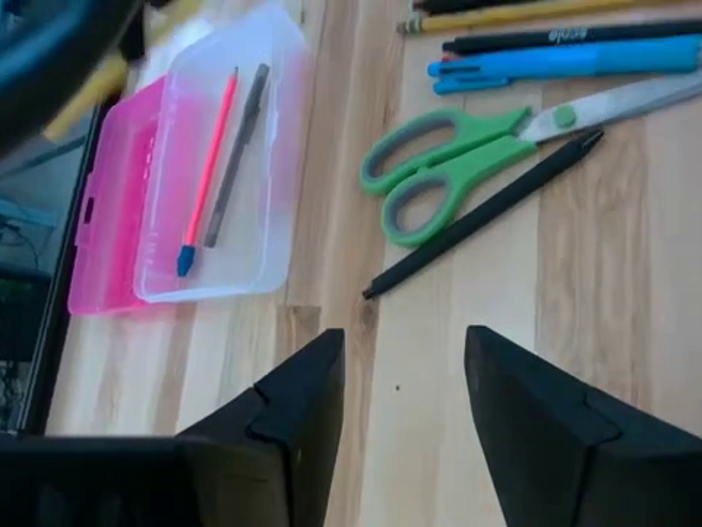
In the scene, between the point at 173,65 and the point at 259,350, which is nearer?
the point at 259,350

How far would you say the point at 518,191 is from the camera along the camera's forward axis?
0.229 meters

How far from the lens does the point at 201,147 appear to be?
412 mm

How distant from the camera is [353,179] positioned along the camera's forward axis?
1.002 ft

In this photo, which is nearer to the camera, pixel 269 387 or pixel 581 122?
pixel 269 387

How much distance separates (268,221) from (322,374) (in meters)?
0.229

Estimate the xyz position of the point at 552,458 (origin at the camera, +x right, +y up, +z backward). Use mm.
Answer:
(29, -28, -66)

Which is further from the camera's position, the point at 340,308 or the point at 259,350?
the point at 259,350

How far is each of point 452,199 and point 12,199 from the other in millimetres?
4164

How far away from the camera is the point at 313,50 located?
364mm

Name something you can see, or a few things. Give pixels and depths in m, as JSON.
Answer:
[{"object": "scissors", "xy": [457, 154], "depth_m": 0.256}]

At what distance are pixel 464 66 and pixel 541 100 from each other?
0.047 meters

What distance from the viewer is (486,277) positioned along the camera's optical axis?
0.235m

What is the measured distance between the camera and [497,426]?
0.278ft

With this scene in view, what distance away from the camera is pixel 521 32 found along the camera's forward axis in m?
0.246

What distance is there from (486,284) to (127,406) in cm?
32.6

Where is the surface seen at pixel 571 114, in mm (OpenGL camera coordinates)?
(104, 70, -221)

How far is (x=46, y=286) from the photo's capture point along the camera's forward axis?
2549 millimetres
